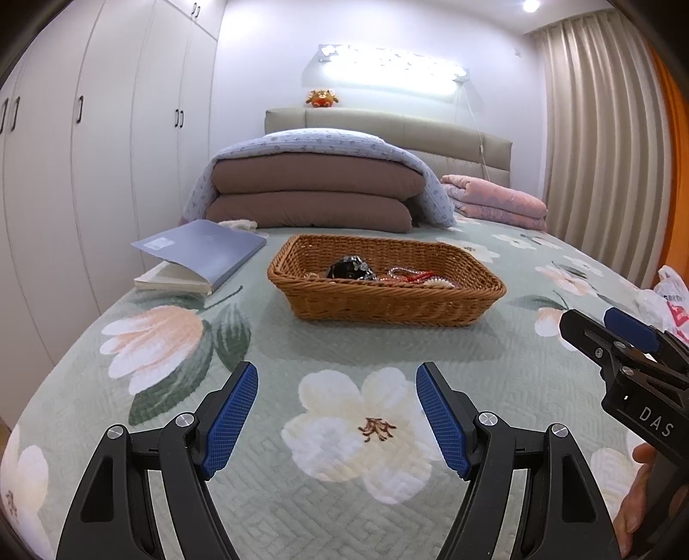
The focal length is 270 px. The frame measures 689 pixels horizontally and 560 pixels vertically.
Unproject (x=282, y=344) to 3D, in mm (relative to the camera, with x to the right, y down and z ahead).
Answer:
(-61, 53, 277)

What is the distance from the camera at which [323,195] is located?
2.367 ft

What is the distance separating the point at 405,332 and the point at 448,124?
1954mm

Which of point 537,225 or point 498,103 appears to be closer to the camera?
point 537,225

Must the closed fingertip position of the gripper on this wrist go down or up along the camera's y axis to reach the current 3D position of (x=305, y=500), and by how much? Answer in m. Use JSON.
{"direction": "down", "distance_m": 0.097}

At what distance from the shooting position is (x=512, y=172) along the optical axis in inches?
70.66

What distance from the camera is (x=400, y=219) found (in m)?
0.754

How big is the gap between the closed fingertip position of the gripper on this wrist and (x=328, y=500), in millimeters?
98

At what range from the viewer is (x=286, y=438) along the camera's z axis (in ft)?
0.579

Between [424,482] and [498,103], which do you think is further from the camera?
[498,103]

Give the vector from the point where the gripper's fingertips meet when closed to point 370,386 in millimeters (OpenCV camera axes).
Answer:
(28, 48, 100)

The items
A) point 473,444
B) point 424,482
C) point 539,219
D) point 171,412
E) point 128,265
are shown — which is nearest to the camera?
point 473,444

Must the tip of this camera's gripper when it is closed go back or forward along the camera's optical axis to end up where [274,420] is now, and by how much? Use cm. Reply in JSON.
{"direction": "forward", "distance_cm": 6.0}

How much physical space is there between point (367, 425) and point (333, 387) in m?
0.049

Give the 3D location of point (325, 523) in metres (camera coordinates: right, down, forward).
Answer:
(-0.009, 0.140, 0.118)

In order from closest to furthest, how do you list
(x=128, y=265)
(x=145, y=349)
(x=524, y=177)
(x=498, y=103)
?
(x=145, y=349) → (x=128, y=265) → (x=498, y=103) → (x=524, y=177)

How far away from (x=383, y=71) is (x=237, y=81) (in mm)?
1130

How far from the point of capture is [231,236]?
53.1 centimetres

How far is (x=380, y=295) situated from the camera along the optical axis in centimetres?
27.0

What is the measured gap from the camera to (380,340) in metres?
0.291

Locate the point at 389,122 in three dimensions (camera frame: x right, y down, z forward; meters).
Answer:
(0.344, -1.179, 1.523)

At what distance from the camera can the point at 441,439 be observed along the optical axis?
0.081m

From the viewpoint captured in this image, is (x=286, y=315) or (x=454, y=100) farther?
(x=454, y=100)

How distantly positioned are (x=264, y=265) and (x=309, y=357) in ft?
0.874

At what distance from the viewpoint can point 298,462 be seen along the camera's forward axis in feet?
0.523

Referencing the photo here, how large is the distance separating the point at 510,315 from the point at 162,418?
1.498ft

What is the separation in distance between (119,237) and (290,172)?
956mm
